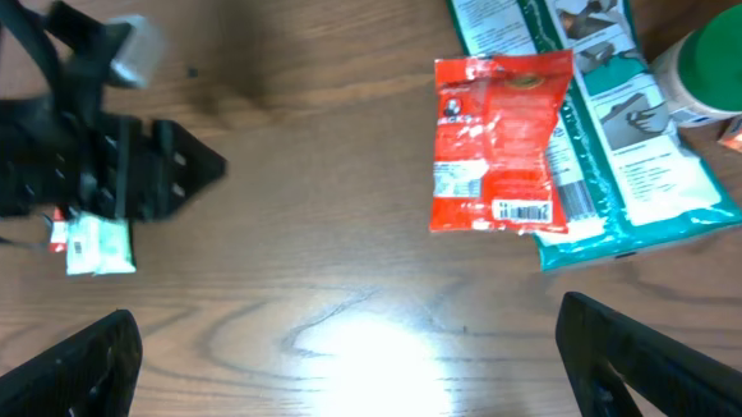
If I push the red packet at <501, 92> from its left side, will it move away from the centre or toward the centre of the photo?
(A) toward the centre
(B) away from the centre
(B)
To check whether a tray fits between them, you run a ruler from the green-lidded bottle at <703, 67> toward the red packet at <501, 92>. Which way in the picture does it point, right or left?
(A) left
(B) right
(A)
